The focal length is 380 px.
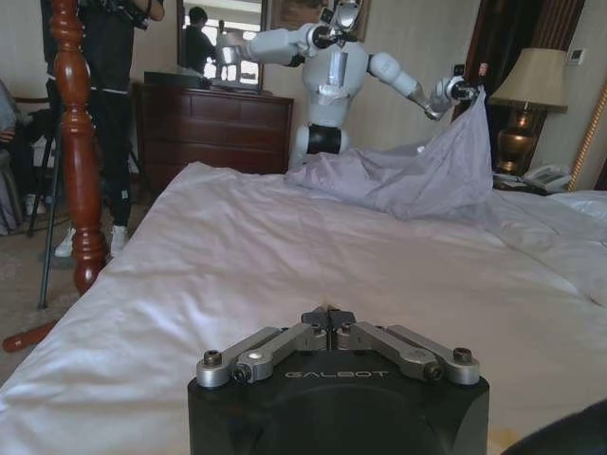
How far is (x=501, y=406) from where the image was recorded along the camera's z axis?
0.510 metres

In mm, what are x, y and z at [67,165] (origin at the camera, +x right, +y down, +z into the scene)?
(-679, -190, 1058)

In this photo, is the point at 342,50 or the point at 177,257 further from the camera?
the point at 342,50

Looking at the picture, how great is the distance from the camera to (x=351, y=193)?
4.335 feet

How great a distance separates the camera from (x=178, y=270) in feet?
2.355

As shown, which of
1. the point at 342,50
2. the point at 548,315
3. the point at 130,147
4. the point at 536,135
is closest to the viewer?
the point at 548,315

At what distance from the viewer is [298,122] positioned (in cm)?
342.4

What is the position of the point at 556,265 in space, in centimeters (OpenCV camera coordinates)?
(64.1, 8.8, 94.7)

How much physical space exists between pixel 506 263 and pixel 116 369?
0.911 meters

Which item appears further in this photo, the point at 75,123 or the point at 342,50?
the point at 342,50

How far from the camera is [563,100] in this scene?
2150mm

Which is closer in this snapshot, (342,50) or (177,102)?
(342,50)

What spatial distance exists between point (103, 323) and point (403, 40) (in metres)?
3.464

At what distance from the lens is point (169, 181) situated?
2.971 metres

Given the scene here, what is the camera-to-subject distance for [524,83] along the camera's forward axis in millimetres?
2150

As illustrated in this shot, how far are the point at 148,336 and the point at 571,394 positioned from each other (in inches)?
24.57

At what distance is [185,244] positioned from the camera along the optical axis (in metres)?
0.842

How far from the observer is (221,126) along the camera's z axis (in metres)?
2.887

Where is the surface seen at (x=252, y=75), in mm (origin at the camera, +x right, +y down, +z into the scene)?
(-448, -1335, 3176)

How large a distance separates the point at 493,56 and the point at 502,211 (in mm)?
2641

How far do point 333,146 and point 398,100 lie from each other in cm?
192.5

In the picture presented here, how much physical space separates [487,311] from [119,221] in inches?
78.39

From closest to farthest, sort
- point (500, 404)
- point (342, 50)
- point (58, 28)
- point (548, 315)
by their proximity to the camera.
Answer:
point (500, 404)
point (548, 315)
point (58, 28)
point (342, 50)
